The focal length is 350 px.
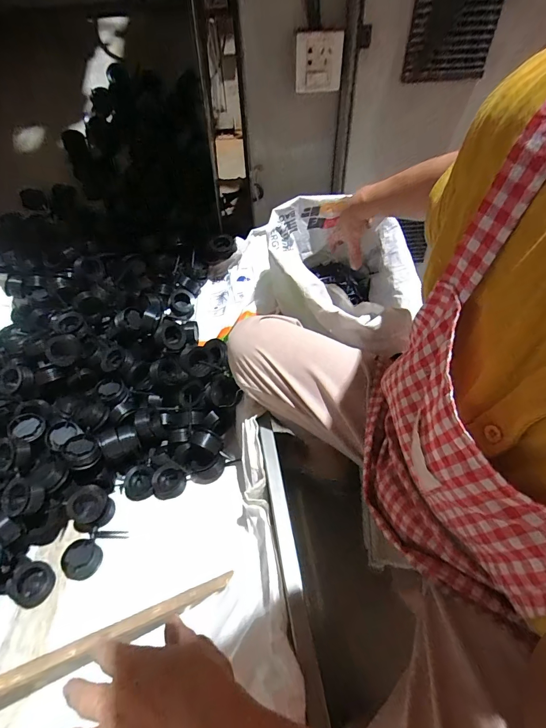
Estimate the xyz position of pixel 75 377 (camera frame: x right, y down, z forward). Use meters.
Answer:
(-0.395, 0.027, 0.708)

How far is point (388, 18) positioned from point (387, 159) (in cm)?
22.7

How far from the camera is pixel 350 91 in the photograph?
70.0 cm

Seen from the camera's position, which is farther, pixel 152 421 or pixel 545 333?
pixel 152 421

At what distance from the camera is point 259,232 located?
34.27 inches

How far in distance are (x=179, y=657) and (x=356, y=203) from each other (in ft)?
1.97

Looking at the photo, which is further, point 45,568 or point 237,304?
point 237,304

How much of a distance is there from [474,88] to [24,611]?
1.23 meters

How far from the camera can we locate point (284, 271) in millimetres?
662

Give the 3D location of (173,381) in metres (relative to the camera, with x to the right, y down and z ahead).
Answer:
(-0.207, 0.036, 0.740)

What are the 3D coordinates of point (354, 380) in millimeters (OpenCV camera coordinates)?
(119, 23, 514)

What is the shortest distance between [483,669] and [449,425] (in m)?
0.21

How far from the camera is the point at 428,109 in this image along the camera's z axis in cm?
70.7

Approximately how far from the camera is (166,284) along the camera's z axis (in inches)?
34.09

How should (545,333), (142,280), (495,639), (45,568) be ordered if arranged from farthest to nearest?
(142,280) → (45,568) → (495,639) → (545,333)

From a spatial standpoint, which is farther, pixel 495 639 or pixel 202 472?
pixel 202 472

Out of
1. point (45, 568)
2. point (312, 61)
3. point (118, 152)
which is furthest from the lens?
point (118, 152)

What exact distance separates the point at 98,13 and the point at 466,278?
142.7 centimetres

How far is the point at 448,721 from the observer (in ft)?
0.83

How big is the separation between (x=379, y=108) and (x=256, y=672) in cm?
93.8

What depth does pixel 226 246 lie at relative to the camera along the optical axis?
2.923 ft

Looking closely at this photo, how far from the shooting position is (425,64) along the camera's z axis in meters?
0.65

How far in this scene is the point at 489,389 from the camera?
9.47 inches
